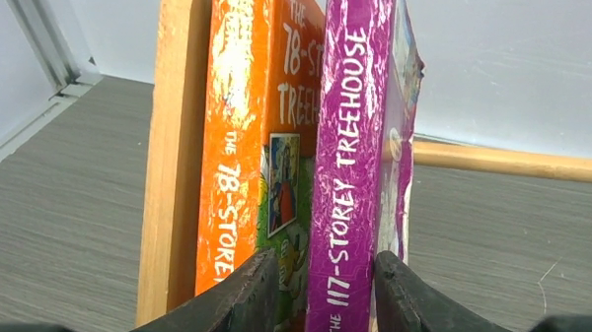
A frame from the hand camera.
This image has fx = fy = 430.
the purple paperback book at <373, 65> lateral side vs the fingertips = right
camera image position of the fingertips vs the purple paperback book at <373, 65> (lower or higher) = lower
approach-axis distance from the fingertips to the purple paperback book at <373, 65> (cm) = 3
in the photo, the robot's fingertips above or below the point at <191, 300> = above
